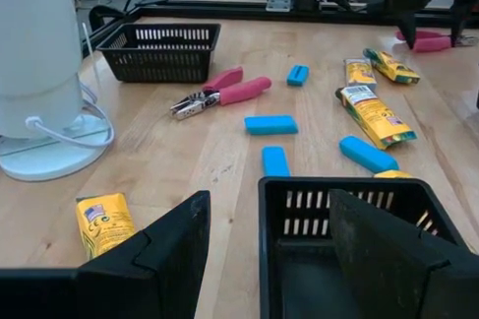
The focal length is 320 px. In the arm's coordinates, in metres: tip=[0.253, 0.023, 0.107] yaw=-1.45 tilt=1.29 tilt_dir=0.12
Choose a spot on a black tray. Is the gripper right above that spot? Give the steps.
Black tray: at (305, 289)
Going straight down, the gripper lands at: (261, 305)
Error right in the image ≈ 0.033 m
Error up in the image ≈ 0.039 m
Image right, in the arm's axes = (cos(yaw), sin(yaw)) = (cos(-1.45), sin(-1.45)) = (0.121, -0.993)
Image up, in the arm's axes = (-sin(yaw), cos(yaw)) = (0.993, 0.121)
Move = error right × image right + error up × image up = 0.033 × (0.121, -0.993) + 0.039 × (0.993, 0.121) = (0.043, -0.028) m
Goal = tip + move = (0.253, 0.023) + (0.043, -0.028) = (0.296, -0.005) m
Length of the move = √(0.043² + (-0.028)²) = 0.051 m
Lined up (within 0.02 m)? 0.051 ≥ 0.02, so no
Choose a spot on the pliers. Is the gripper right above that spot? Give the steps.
Pliers: at (221, 92)
Going straight down, the gripper lands at: (261, 305)
Error right in the image ≈ -0.033 m
Error up in the image ≈ 0.294 m
Image right, in the arm's axes = (cos(yaw), sin(yaw)) = (cos(-1.45), sin(-1.45)) = (0.121, -0.993)
Image up, in the arm's axes = (-sin(yaw), cos(yaw)) = (0.993, 0.121)
Move = error right × image right + error up × image up = -0.033 × (0.121, -0.993) + 0.294 × (0.993, 0.121) = (0.288, 0.068) m
Goal = tip + move = (0.253, 0.023) + (0.288, 0.068) = (0.541, 0.091) m
Length of the move = √(0.288² + 0.068²) = 0.296 m
Lined up (within 0.02 m)? 0.296 ≥ 0.02, so no
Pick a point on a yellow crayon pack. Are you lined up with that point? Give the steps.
Yellow crayon pack: at (103, 217)
Going straight down, the gripper lands at: (261, 305)
Error right in the image ≈ -0.112 m
Error up in the image ≈ 0.082 m
Image right, in the arm's axes = (cos(yaw), sin(yaw)) = (cos(-1.45), sin(-1.45)) = (0.121, -0.993)
Image up, in the arm's axes = (-sin(yaw), cos(yaw)) = (0.993, 0.121)
Move = error right × image right + error up × image up = -0.112 × (0.121, -0.993) + 0.082 × (0.993, 0.121) = (0.068, 0.121) m
Goal = tip + move = (0.253, 0.023) + (0.068, 0.121) = (0.321, 0.144) m
Length of the move = √(0.068² + 0.121²) = 0.139 m
Lined up (within 0.02 m)? 0.139 ≥ 0.02, so no
